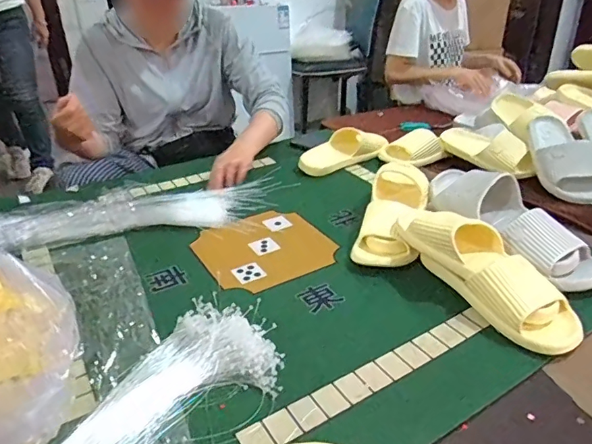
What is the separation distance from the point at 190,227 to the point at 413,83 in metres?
1.262

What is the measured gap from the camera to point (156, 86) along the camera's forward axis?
1278 mm

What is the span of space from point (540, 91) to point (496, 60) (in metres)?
0.552

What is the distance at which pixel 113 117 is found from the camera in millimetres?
1351

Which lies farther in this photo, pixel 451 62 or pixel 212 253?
pixel 451 62

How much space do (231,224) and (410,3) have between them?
4.015ft

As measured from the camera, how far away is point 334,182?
1.041 metres

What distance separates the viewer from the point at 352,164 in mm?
1115

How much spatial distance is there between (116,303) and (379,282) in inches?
15.22

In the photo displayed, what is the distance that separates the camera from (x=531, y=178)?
99.3 cm

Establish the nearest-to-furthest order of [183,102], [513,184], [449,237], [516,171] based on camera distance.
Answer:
[449,237]
[513,184]
[516,171]
[183,102]

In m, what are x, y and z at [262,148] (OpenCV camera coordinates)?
(-0.079, -0.177, 1.136)

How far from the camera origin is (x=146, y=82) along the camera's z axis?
1.266 metres

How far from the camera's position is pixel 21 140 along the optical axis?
8.300 feet

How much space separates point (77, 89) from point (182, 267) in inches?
31.78

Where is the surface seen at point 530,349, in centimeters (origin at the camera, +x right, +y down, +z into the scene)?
(29.2, 15.9, 57.3)

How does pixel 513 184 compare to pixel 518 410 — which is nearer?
pixel 518 410

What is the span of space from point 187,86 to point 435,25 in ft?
3.084

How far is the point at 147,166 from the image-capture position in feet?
4.426

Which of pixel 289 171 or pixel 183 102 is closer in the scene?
pixel 289 171

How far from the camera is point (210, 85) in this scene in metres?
1.329

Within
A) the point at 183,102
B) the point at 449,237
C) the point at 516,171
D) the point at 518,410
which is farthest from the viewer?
the point at 183,102

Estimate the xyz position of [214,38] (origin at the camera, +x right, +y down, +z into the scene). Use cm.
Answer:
(-21.7, -48.9, 127.0)
